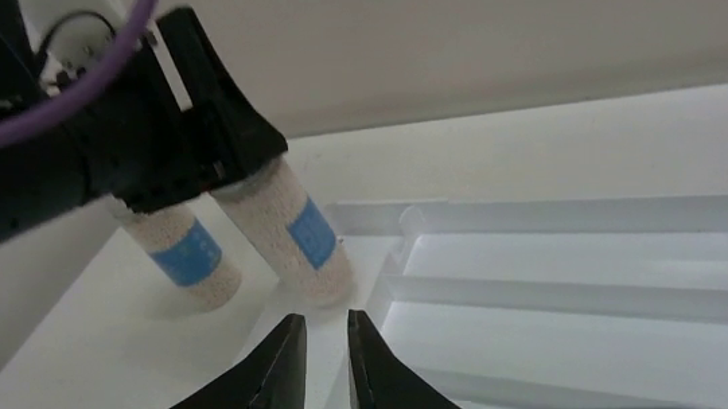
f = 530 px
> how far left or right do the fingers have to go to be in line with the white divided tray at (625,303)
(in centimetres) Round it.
right 20
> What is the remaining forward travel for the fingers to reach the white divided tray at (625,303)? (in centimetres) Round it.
13
